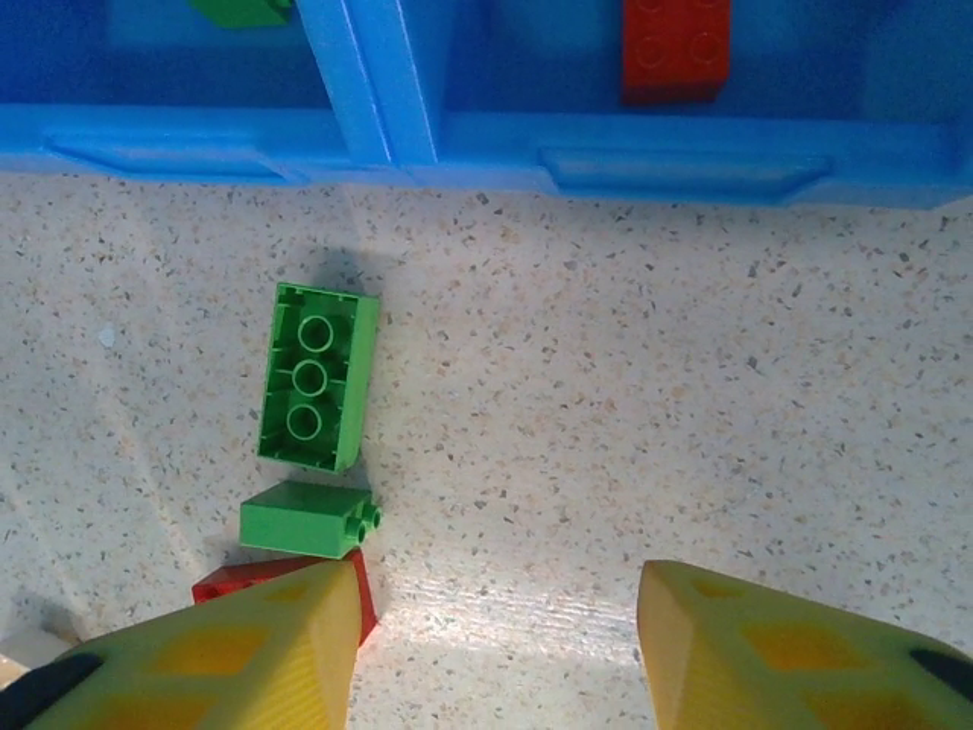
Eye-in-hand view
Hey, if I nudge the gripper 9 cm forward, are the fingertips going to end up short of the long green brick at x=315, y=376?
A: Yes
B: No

A

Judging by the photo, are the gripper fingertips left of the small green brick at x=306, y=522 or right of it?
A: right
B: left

A

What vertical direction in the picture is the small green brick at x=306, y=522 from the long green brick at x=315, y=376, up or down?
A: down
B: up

A

